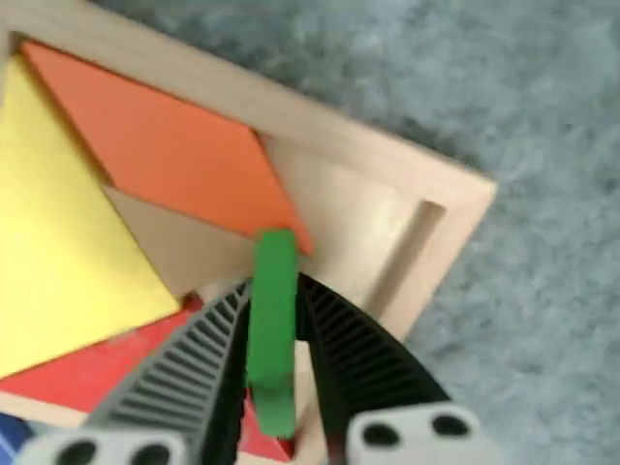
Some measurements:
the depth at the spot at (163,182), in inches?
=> About 4.0 in from the camera.
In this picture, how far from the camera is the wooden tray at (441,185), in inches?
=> Somewhere near 3.9 in.
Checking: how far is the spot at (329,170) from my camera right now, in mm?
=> The spot at (329,170) sits about 103 mm away.
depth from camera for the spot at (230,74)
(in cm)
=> Roughly 8.8 cm from the viewpoint.
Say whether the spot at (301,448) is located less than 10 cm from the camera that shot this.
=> no
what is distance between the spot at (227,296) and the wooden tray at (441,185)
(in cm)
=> They're about 5.8 cm apart.
